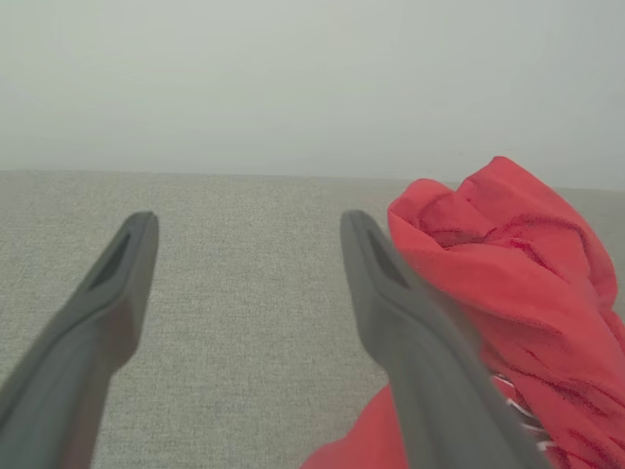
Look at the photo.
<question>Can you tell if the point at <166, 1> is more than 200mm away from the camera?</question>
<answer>yes</answer>
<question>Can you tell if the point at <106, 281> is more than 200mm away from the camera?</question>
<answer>no</answer>
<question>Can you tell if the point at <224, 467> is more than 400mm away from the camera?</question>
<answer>no</answer>
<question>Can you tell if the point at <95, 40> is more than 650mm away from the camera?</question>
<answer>no</answer>
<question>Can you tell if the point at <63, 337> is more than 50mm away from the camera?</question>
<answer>yes</answer>
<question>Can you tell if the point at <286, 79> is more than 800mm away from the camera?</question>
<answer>no</answer>
